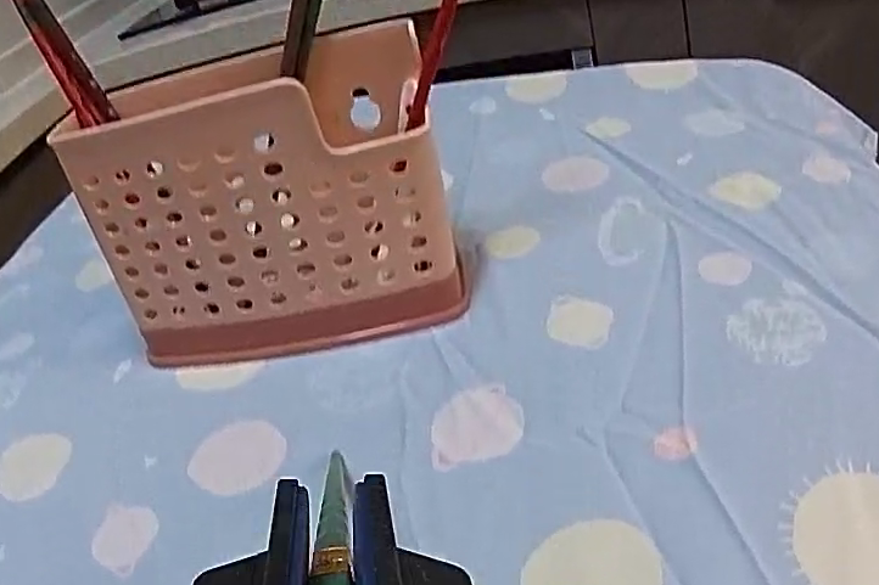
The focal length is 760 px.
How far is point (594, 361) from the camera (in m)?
0.333
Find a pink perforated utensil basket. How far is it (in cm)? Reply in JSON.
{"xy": [257, 223], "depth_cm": 36.1}
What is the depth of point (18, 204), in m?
0.843
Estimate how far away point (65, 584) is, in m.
0.308
